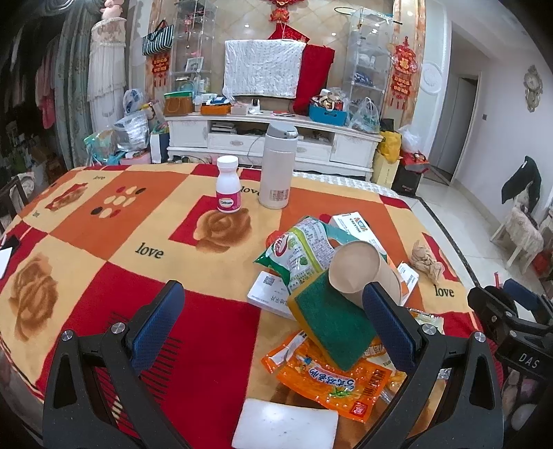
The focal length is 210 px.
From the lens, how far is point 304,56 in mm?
1485

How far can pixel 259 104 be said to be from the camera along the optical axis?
175.8 cm

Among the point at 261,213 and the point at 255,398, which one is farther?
the point at 261,213

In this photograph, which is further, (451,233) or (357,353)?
(451,233)

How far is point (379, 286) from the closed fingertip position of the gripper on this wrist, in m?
0.064

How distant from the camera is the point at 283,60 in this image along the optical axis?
1.528 meters

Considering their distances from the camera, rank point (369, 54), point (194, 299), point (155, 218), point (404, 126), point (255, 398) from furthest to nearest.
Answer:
point (404, 126)
point (369, 54)
point (155, 218)
point (194, 299)
point (255, 398)

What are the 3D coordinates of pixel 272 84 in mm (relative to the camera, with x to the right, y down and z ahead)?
(-10, -1323, 1678)

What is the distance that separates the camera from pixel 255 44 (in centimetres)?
144.4

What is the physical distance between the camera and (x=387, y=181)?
1.742 m

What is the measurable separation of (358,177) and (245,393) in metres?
1.975

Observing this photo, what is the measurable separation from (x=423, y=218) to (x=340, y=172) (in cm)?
85.1

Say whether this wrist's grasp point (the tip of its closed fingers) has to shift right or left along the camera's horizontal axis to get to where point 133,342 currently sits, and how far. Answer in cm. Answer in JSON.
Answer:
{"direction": "left", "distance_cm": 5.1}

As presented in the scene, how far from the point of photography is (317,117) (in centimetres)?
156.6

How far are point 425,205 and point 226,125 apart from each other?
2.040 m

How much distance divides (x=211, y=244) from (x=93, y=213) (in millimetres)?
320

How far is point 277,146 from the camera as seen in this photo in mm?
366

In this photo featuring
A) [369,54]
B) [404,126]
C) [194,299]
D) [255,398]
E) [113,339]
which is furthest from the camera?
[404,126]

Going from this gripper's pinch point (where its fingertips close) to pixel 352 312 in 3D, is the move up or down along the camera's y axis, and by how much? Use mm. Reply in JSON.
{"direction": "down", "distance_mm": 52}

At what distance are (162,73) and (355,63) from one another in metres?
1.894

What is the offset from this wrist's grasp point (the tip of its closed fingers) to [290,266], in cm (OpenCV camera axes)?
(1.8, 0.9, 10.1)

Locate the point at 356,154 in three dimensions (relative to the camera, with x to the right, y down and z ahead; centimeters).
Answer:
(72.6, -62.2, 169.6)

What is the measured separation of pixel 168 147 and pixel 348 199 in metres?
1.850

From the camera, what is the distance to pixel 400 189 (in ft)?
5.856

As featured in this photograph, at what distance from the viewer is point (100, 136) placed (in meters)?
1.489

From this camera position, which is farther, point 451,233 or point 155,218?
point 451,233

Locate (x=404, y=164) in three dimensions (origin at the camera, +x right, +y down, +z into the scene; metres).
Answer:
(1.208, -0.565, 1.653)
